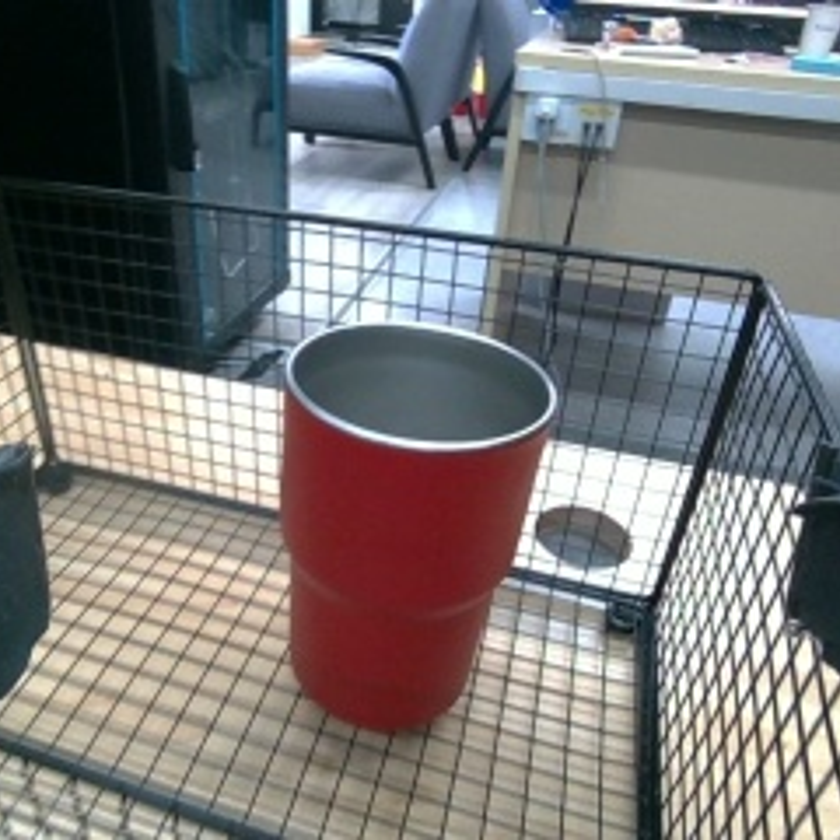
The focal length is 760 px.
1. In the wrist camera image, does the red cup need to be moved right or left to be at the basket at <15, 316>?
Left
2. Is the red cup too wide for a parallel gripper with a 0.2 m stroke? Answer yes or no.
No
